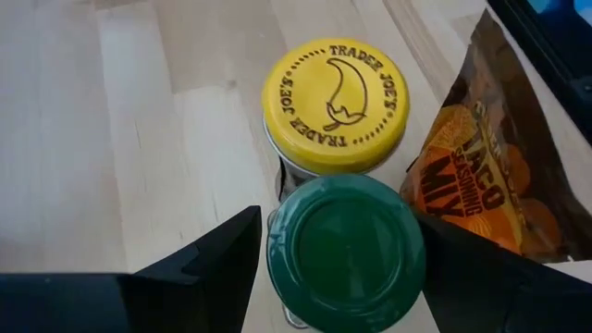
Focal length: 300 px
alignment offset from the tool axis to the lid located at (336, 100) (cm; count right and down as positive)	+0, -4
